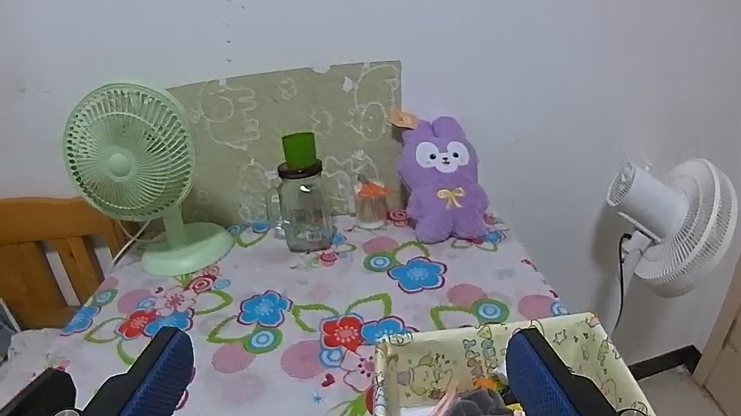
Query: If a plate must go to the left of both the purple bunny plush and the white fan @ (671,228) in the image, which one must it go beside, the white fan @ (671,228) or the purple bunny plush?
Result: the purple bunny plush
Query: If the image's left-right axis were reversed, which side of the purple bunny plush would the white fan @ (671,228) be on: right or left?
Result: left
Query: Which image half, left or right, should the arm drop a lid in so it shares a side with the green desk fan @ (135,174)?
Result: left
